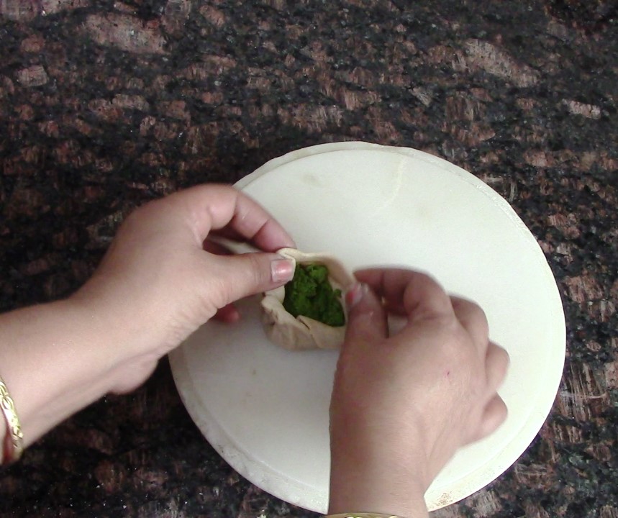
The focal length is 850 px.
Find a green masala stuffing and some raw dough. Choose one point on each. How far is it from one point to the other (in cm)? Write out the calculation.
Green masala stuffing: at (314, 296), depth ≈ 50.8 cm
Raw dough: at (301, 324), depth ≈ 49.0 cm
Gap in the image plane ≈ 1.7 cm
Depth gap = 50.8 - 49.0 = 1.8 cm
Total distance = sqrt(gap in the image plane^2 + depth gap^2) = sqrt(1.7^2 + 1.8^2) = 2.5 cm
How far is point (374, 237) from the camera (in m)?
0.53
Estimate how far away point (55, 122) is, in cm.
59.1
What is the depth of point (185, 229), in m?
0.45
